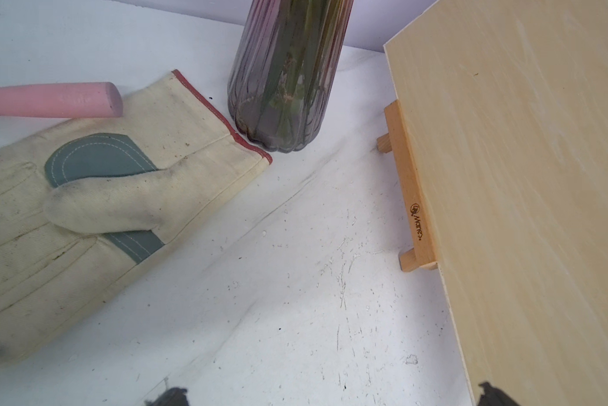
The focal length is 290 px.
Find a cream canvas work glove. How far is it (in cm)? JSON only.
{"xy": [54, 216], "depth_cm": 20.6}
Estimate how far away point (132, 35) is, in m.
0.309
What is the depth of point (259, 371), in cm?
23.7
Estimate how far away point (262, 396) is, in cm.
23.0
